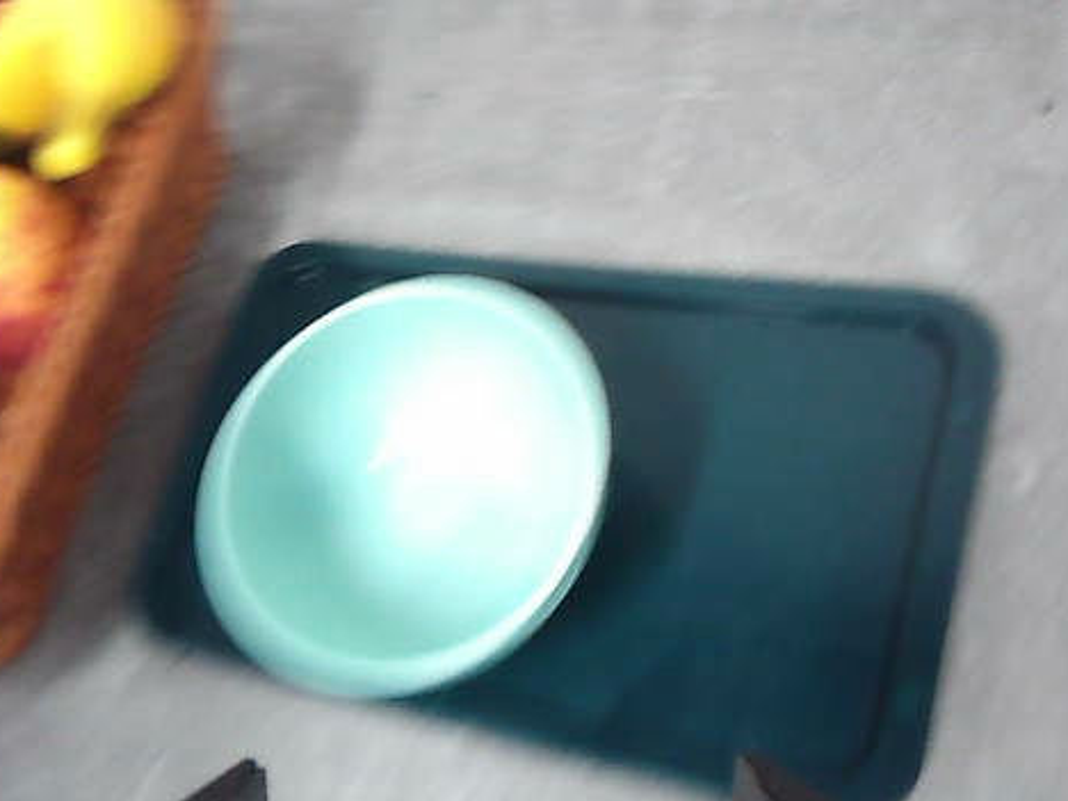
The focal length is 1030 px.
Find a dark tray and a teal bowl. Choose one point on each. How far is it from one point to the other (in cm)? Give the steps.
Dark tray: pixel (758, 605), depth ≈ 30.4 cm
Teal bowl: pixel (409, 466), depth ≈ 34.7 cm
Offset in the image plane ≈ 11.6 cm
Depth offset = 34.7 − 30.4 = 4.3 cm
Distance = √(offset in the image plane² + depth offset²) = √(11.6² + 4.3²) = 12.4 cm
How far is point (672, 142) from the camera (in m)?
0.369
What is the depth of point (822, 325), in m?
0.326
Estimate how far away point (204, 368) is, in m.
0.403
